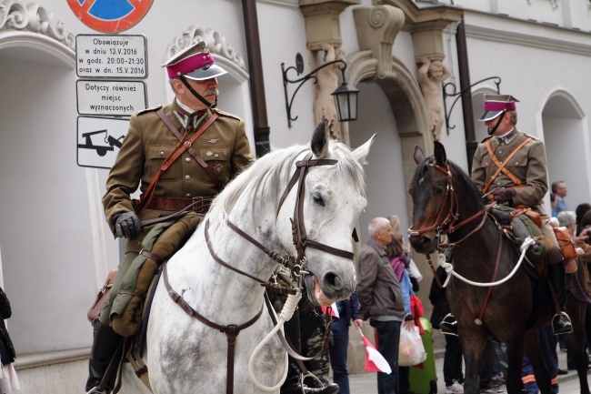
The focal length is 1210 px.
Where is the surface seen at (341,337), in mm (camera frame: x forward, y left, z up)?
(11656, -442, -1348)

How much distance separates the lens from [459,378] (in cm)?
1341

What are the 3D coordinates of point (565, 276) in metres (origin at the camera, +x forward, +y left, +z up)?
(10.80, -2.40, -0.71)

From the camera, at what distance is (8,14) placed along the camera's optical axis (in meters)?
10.9

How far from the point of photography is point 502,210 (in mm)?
10812

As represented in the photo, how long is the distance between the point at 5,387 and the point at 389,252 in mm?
4375

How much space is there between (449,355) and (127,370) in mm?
7434

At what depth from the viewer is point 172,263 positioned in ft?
19.7

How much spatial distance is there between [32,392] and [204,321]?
562 centimetres

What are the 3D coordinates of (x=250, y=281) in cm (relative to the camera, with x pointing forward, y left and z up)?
(574, 21, -40)

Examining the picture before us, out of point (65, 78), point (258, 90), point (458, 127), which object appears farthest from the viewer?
point (458, 127)

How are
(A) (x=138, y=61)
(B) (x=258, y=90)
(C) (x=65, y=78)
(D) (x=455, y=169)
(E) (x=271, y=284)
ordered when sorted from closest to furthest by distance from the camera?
(E) (x=271, y=284) → (A) (x=138, y=61) → (D) (x=455, y=169) → (C) (x=65, y=78) → (B) (x=258, y=90)

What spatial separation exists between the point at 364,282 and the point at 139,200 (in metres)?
5.49

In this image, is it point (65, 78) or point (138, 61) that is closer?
point (138, 61)

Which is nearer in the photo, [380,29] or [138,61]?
[138,61]

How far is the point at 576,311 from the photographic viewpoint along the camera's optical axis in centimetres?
1215

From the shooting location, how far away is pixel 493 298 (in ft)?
33.4

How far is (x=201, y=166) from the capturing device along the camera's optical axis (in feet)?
20.7

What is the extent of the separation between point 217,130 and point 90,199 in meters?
5.91

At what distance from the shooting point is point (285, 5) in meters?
15.3

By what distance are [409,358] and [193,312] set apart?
21.8 feet

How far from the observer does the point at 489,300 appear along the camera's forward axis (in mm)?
10188

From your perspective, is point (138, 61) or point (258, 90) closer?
point (138, 61)
